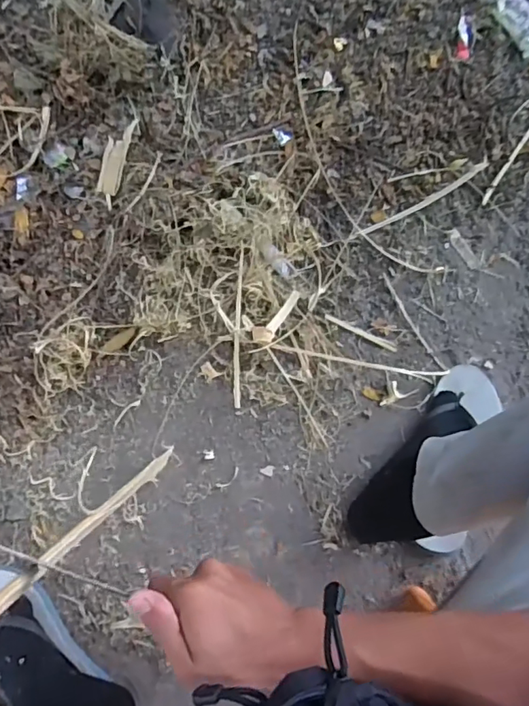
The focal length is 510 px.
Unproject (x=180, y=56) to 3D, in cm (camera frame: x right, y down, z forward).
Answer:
(-12.2, -43.3, 74.8)

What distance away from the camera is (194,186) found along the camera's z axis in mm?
724

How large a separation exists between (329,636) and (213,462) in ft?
1.427

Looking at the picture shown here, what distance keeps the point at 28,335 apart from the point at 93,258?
14.1cm

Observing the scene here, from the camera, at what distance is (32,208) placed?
0.708 metres

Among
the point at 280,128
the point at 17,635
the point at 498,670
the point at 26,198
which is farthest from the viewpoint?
the point at 280,128

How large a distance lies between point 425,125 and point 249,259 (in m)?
0.368

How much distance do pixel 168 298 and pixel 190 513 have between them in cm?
29.8

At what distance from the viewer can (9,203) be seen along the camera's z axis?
0.699 metres

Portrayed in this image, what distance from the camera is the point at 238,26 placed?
768mm

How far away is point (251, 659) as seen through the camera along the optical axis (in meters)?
0.352

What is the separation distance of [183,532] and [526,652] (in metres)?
0.464

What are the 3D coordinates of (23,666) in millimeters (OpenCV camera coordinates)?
(-272, 354, 579)

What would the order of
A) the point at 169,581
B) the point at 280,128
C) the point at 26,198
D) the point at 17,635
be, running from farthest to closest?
the point at 280,128 > the point at 26,198 > the point at 17,635 > the point at 169,581

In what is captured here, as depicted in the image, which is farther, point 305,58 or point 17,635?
point 305,58

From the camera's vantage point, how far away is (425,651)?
1.123 ft

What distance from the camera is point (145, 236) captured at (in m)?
0.724

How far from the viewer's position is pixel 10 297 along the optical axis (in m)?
0.694

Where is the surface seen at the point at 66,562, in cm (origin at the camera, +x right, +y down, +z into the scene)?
(-26.1, 27.6, 67.5)

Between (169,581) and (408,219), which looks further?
(408,219)

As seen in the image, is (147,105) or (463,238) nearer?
(147,105)

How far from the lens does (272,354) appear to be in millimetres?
747

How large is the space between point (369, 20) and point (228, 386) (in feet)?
2.009
